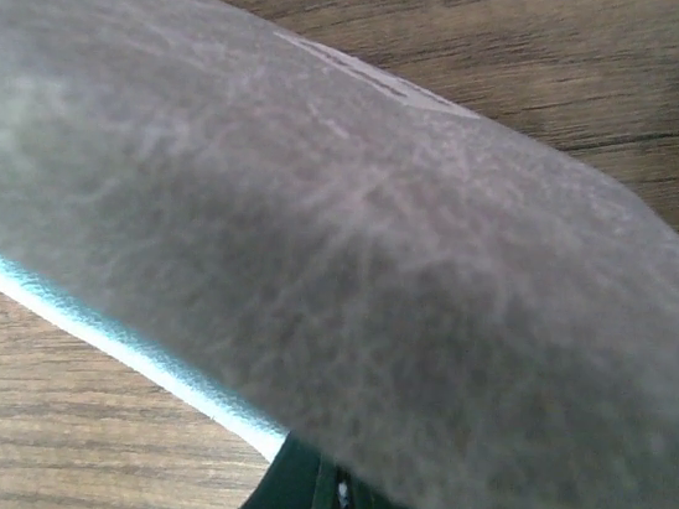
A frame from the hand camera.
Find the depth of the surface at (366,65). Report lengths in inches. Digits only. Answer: 4.0
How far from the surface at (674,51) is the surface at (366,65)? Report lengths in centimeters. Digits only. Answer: 5.7
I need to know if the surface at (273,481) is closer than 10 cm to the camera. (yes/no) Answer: Yes
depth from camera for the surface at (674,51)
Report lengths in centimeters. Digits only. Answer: 8.6
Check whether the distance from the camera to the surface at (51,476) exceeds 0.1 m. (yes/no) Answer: Yes
